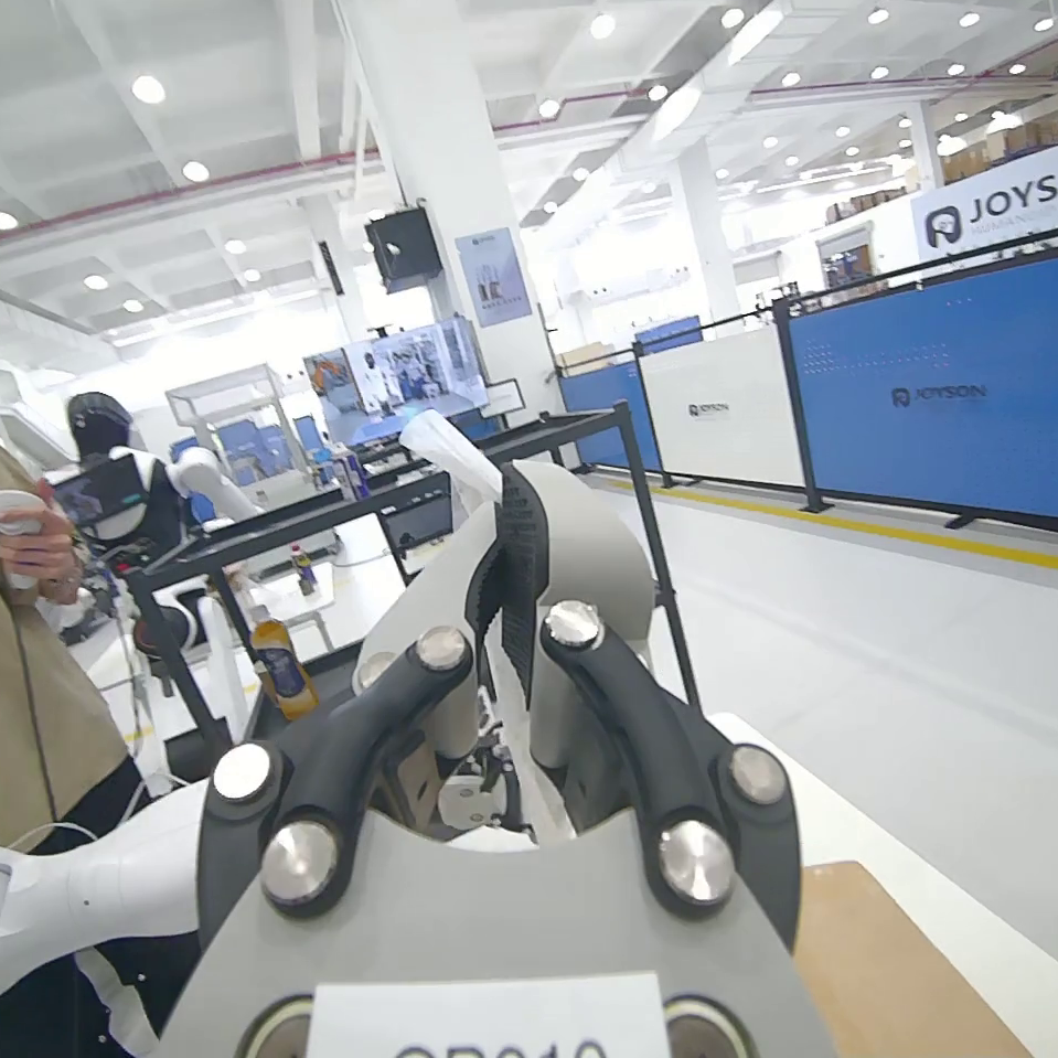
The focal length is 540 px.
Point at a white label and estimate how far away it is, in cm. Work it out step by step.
Location: (576, 1015)
Edges: (313, 1015), (663, 1015)
Size in the image = 663 - 313 = 350 px
Physical size ≈ 3.4 cm
Depth = focal length * physical size / size in the image = 540 * 3.4 / 350 = 5.2 cm
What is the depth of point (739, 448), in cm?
309.0
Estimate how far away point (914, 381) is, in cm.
215.1
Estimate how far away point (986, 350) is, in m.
1.88
